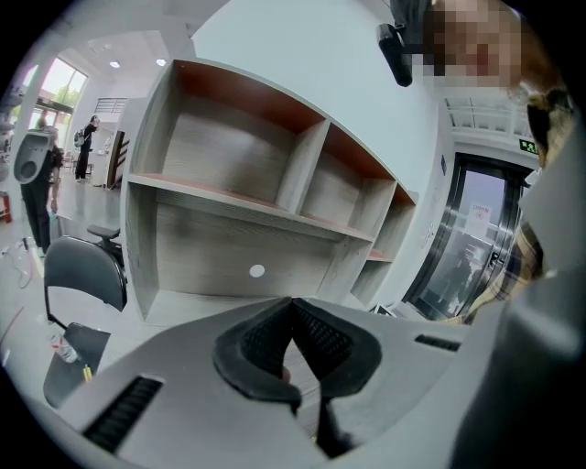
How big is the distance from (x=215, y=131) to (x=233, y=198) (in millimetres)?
202

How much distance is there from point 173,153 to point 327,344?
1.370 feet

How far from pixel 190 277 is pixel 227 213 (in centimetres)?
23.2

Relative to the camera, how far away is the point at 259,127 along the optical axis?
29.3 centimetres

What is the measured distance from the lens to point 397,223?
562mm

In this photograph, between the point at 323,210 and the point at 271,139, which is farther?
the point at 323,210

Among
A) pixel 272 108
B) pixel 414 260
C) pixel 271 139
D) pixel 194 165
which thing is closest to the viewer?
pixel 272 108

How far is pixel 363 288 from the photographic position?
66.3 centimetres

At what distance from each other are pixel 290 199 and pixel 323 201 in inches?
7.53

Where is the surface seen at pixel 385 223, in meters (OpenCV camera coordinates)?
(0.469, -0.051, 0.616)

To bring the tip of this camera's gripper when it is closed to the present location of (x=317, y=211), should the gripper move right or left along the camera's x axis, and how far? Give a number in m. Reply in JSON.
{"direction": "right", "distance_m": 0.073}

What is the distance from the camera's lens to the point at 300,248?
0.476 m

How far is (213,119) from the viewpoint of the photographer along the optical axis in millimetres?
241

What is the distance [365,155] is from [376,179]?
6.38 inches

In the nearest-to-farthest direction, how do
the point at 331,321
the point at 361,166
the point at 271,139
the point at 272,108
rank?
1. the point at 331,321
2. the point at 272,108
3. the point at 271,139
4. the point at 361,166

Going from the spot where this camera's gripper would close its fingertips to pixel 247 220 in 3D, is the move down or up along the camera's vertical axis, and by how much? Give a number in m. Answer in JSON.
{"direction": "up", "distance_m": 0.088}

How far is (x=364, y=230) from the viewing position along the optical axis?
452 mm

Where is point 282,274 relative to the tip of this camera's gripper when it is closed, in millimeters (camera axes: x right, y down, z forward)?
(-45, 97, 377)

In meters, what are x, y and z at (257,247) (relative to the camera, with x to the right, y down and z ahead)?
(-0.107, 0.045, 0.412)

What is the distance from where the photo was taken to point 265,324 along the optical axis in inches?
2.65

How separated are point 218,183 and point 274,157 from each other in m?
0.160

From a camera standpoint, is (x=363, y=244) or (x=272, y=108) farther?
(x=363, y=244)

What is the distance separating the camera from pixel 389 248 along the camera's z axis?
580 millimetres

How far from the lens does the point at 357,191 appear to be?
0.490 metres

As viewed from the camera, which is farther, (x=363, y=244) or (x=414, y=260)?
(x=414, y=260)

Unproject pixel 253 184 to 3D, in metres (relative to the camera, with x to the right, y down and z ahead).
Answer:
(-0.103, -0.127, 0.342)

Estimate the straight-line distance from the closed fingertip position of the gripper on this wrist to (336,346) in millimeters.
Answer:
56
